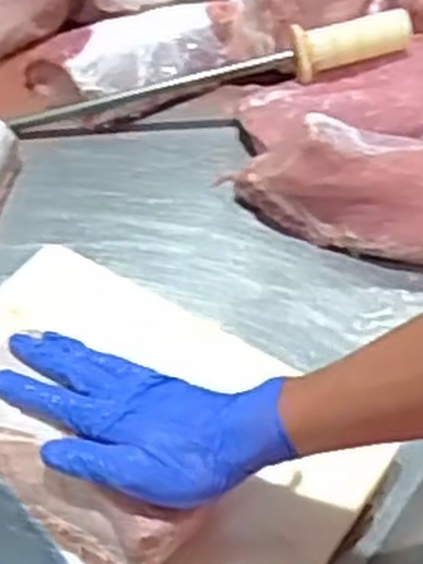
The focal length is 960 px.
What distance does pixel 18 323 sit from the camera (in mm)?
697

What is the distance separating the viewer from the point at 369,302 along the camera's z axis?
770 millimetres

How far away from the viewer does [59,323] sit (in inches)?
27.85

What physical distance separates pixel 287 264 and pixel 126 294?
141 millimetres

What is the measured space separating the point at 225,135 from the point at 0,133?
21.0 centimetres

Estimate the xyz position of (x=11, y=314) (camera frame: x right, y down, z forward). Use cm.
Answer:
(-14.7, 2.4, 70.0)

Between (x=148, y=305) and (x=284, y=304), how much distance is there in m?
0.109

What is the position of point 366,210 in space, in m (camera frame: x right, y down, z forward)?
(0.122, -0.056, 0.775)

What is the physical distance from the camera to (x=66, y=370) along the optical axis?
593mm

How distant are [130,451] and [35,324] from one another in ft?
0.646

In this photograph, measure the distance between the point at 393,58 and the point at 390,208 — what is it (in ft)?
0.582

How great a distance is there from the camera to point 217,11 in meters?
0.916

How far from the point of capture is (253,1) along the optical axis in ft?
2.991

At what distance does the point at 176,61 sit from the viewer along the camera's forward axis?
0.906m

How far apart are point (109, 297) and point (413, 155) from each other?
26.6 cm

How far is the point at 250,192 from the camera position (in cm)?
81.6

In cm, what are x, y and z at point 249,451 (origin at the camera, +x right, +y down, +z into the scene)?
(2.0, 9.2, 52.2)

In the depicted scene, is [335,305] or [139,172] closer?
[335,305]

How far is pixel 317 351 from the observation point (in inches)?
28.67

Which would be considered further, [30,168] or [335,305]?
[30,168]
